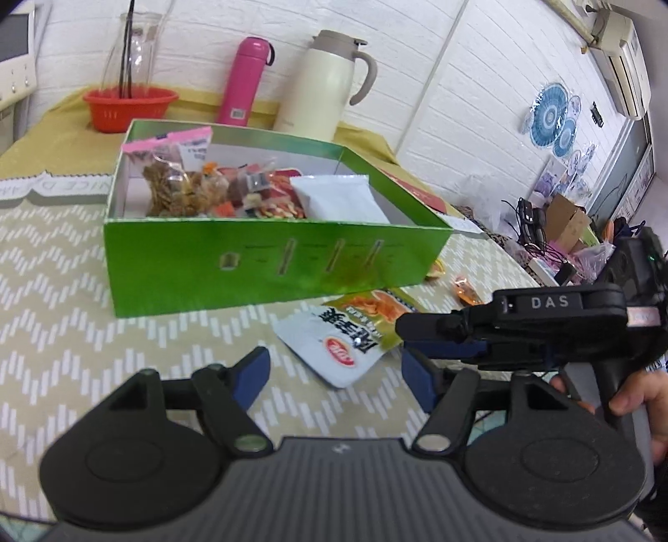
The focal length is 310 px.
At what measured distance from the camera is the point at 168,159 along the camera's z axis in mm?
192

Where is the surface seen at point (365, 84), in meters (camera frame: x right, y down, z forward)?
(0.041, -0.371, 0.515)

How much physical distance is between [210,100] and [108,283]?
20.80 inches

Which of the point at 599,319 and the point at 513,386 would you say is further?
the point at 599,319

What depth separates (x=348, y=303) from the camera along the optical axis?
0.795 ft

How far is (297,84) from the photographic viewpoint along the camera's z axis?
1.721 feet

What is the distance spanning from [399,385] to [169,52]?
68.7 centimetres

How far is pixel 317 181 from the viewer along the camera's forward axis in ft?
0.899

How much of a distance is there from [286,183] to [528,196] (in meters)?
1.399

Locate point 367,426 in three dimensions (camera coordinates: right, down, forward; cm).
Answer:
(1.3, 8.8, 16.7)

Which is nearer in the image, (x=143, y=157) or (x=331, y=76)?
(x=143, y=157)

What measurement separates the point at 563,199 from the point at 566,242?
22.3 cm

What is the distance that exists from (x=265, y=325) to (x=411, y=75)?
0.777 metres

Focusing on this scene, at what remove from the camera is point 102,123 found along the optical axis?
336 millimetres

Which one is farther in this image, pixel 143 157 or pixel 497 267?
pixel 497 267

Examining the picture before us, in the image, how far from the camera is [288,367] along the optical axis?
0.593ft

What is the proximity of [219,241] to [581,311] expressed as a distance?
0.631ft

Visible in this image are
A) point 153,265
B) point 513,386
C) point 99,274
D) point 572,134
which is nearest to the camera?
point 513,386

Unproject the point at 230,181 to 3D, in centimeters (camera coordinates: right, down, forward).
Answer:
(-9.0, -7.6, 22.6)

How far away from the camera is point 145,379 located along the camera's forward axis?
0.078 metres

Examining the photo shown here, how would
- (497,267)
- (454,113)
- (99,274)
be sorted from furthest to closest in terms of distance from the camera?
(454,113) > (497,267) > (99,274)

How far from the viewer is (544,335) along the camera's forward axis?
145 millimetres

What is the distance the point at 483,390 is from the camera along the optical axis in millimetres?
92
